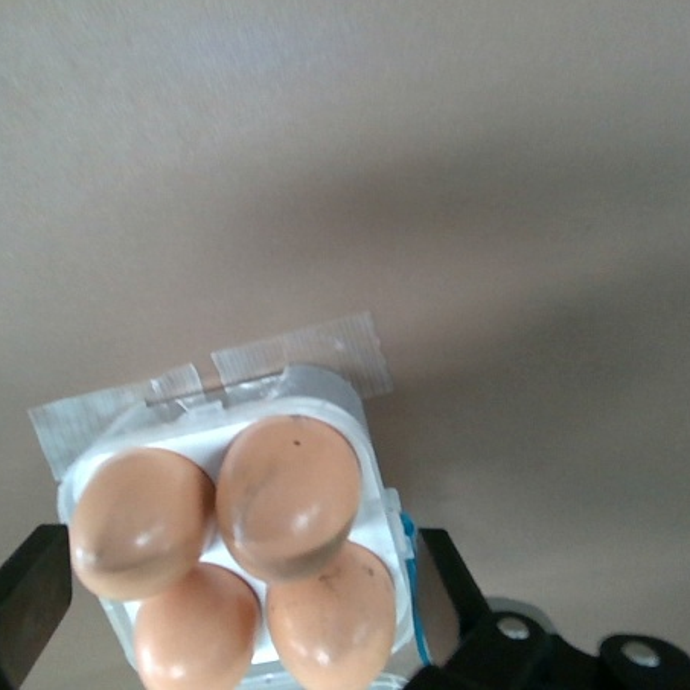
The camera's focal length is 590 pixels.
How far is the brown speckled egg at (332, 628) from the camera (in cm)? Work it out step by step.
Physical size ≈ 3.9 cm
Edges: (281, 657), (394, 594)
Size in pixels = √((394 - 281)² + (657 - 594)²) = 129 px
Depth = focal length × physical size / size in pixels = 590 × 3.9 / 129 = 17.8 cm
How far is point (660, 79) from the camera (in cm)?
17.0
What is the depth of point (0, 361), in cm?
21.7
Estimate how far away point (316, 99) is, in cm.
18.0
